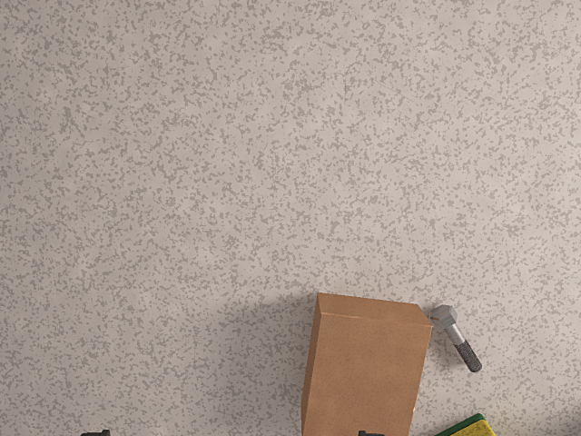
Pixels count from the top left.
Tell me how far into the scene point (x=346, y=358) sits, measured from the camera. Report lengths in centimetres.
27.7
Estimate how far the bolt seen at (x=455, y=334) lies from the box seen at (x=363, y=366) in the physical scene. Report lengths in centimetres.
7.3
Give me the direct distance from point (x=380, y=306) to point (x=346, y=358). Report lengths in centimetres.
4.3
